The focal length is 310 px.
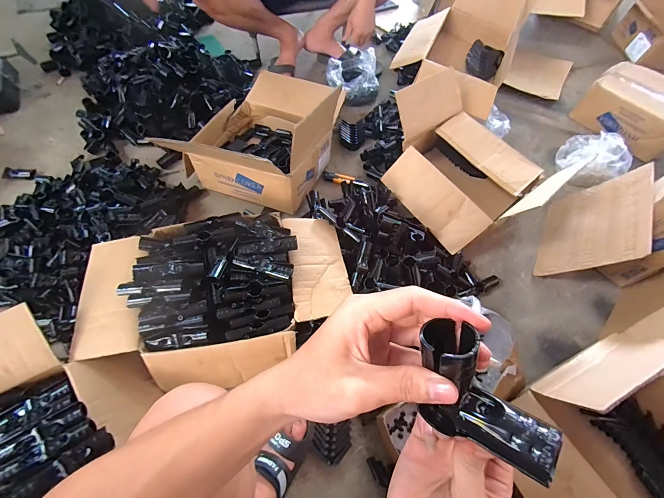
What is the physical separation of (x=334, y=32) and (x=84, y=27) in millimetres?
938

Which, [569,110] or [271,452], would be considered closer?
[271,452]

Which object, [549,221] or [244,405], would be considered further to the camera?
[549,221]

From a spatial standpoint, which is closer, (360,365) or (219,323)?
(360,365)

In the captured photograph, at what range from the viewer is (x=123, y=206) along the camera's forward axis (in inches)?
32.69

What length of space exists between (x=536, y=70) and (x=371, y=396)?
5.639 feet

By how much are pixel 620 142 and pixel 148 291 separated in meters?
1.457

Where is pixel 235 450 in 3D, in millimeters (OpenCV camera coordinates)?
(-70, 146, 222)

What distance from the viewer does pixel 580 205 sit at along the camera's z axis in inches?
36.26

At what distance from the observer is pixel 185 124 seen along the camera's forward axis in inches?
42.28

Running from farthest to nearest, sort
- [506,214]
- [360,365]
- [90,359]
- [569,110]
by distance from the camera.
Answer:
[569,110] > [506,214] > [90,359] > [360,365]

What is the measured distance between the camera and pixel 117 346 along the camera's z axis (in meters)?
0.604

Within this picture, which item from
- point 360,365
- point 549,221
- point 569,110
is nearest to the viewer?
point 360,365

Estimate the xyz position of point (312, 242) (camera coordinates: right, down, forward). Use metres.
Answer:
(-0.048, -0.015, 0.744)

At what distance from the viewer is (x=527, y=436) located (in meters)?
0.177

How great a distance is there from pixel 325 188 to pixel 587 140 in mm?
952

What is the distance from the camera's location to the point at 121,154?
1009 mm

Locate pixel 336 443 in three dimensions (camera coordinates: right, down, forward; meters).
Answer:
(0.009, 0.407, 0.641)

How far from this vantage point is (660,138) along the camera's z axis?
1.095m

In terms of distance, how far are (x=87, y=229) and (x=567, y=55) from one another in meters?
2.201

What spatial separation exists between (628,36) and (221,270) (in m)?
2.133

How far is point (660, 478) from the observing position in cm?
60.9

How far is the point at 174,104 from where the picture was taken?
39.64 inches
